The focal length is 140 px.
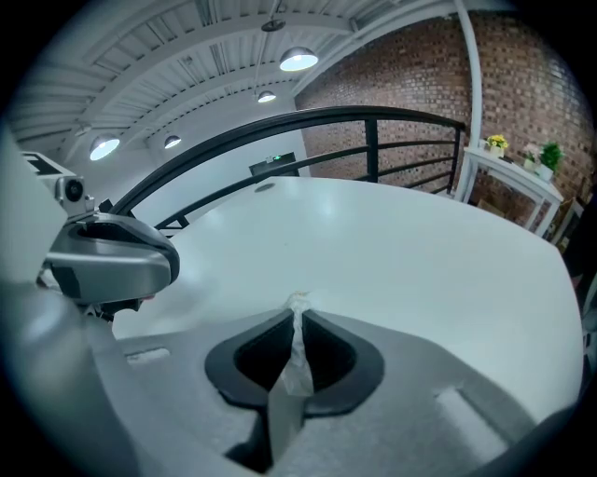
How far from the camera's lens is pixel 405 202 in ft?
0.652

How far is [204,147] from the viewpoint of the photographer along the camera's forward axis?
1.464 ft

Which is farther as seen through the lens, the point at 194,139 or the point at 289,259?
the point at 194,139

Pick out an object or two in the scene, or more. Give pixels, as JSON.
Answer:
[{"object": "tissue", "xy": [298, 347]}]

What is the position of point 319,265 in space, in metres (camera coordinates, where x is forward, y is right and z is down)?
(0.154, 0.021, 0.027)

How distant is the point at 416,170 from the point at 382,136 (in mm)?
890

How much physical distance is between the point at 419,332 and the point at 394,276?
5.6 centimetres

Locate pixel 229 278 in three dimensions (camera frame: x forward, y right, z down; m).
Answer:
(0.170, -0.093, 0.048)

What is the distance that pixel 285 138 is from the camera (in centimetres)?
461.4

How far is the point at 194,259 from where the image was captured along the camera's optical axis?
22.4cm

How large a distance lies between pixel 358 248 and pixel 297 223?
0.106 metres

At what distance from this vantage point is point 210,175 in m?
4.283

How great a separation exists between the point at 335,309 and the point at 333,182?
0.290m

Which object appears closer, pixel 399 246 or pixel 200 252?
pixel 399 246

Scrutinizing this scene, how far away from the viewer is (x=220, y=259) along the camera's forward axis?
0.670 ft

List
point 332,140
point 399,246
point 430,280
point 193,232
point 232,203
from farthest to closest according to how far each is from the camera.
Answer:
point 332,140, point 232,203, point 193,232, point 399,246, point 430,280

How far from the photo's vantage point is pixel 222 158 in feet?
13.731

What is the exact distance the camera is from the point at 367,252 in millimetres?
150
